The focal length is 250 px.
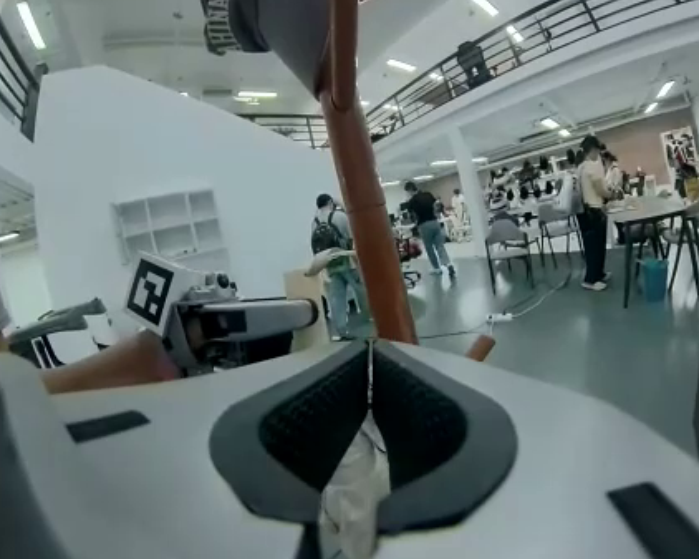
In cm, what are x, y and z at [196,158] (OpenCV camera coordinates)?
(-165.4, -118.6, 223.6)

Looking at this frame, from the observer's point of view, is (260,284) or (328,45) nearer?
(328,45)

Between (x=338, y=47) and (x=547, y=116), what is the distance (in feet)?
18.976

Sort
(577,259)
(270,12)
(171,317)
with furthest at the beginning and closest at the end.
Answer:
1. (577,259)
2. (171,317)
3. (270,12)

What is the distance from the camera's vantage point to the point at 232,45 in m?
0.148

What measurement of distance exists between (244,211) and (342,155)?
9.191 ft

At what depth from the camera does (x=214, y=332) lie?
0.225m

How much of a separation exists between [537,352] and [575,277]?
56.01 inches

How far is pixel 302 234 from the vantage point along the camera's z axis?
3.130 metres

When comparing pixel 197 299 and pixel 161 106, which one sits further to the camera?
pixel 161 106

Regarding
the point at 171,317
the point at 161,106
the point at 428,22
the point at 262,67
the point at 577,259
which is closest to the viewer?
the point at 171,317

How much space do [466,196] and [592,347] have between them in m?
3.087

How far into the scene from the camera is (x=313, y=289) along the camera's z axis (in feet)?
0.844

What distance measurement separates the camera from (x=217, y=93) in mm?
5228

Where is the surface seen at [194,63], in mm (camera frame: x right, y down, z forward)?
(-3808, -4690, 3979)

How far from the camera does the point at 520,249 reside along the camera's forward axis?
8.282 ft

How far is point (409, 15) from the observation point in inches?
123.89

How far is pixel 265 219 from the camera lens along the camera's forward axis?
9.191ft

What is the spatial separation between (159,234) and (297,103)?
702.2 centimetres

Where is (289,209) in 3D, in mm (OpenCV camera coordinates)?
(-764, -842, 2995)

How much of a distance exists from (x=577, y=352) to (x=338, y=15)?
2.156 m

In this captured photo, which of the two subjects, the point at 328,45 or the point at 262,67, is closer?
the point at 328,45

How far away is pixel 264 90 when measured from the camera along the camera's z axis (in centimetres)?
570.3
